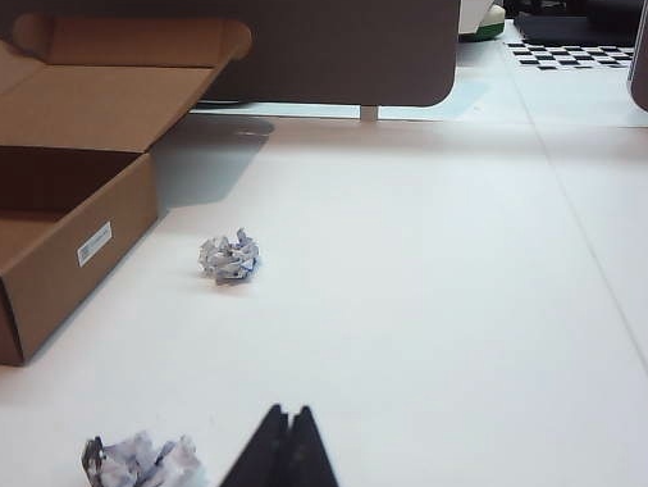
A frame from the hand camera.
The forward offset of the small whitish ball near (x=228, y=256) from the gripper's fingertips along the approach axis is 266 mm.
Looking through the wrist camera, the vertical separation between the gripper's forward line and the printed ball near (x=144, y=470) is 156 mm down.
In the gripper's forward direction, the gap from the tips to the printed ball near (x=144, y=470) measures 96 mm.
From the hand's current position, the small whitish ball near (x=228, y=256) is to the left.
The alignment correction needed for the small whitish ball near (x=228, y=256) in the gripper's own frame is 81 mm left and 164 mm down.
